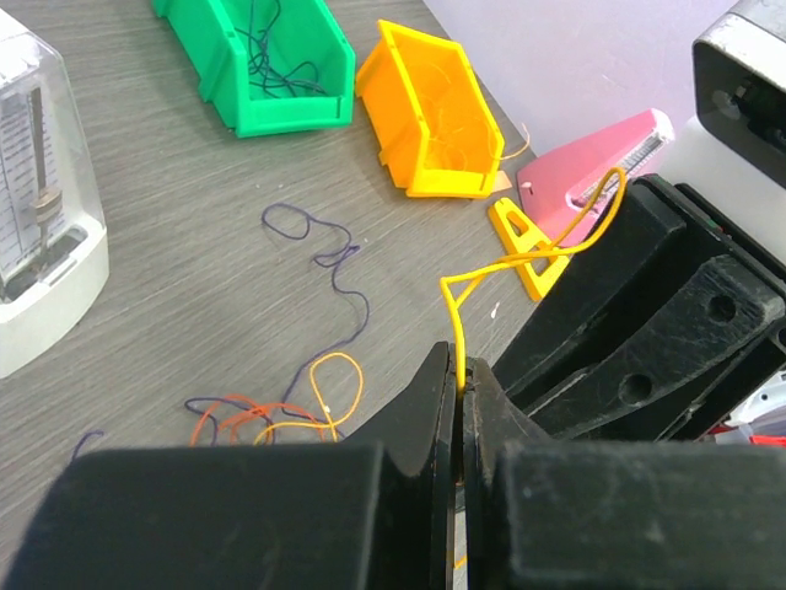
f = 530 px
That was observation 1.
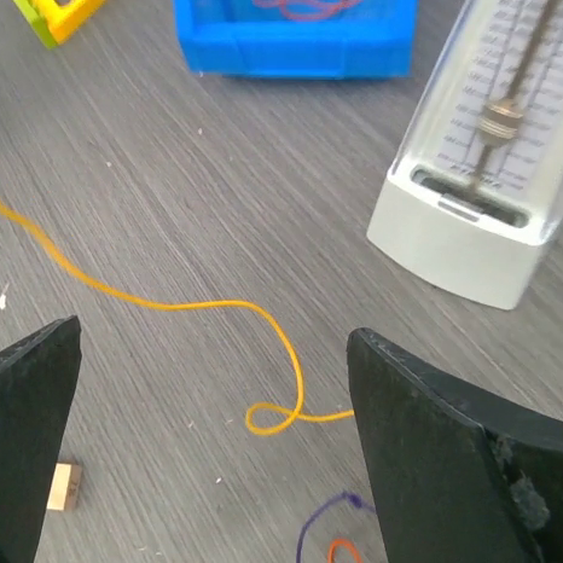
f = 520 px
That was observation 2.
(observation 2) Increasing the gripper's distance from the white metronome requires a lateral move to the left.
